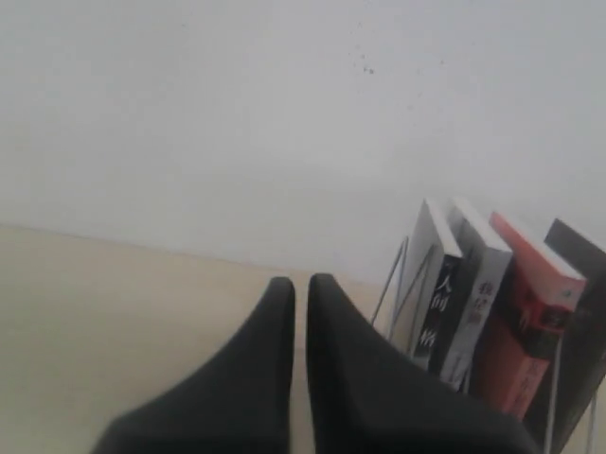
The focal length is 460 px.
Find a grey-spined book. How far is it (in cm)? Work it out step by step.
Location: (487, 254)
Edge pixels: (462, 379), (481, 217)
Apparent span = sqrt((481 - 462)^2 + (379 - 217)^2) = 163 px
True span ≈ 12.8 cm
Distance = focal length * true span / apparent span = 460 * 12.8 / 163 = 36.1 cm
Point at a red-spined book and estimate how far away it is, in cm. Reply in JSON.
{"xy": [537, 298], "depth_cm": 32.1}
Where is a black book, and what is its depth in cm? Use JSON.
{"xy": [583, 342], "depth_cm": 36.2}
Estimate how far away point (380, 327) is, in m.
0.597
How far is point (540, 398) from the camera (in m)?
0.375
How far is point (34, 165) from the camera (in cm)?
67.3
